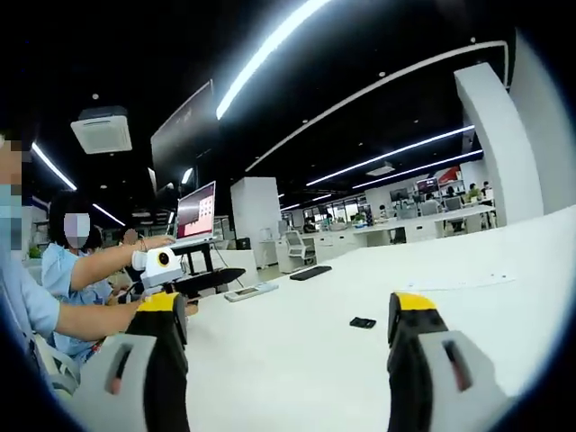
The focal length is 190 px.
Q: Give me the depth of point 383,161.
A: 489 centimetres
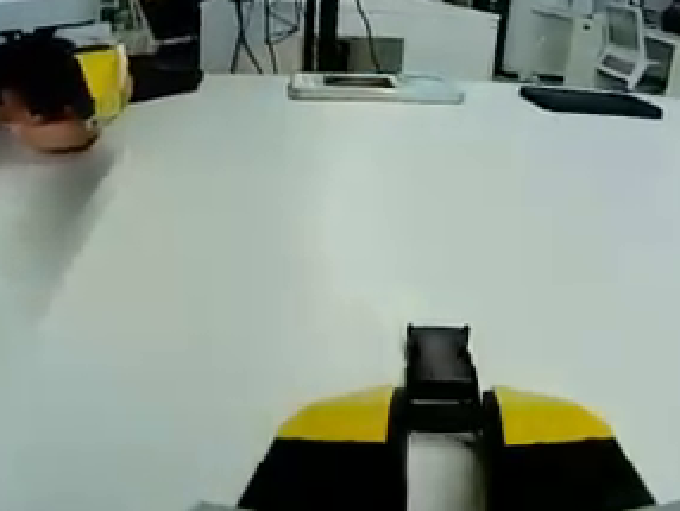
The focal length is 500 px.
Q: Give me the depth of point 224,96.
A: 43 centimetres
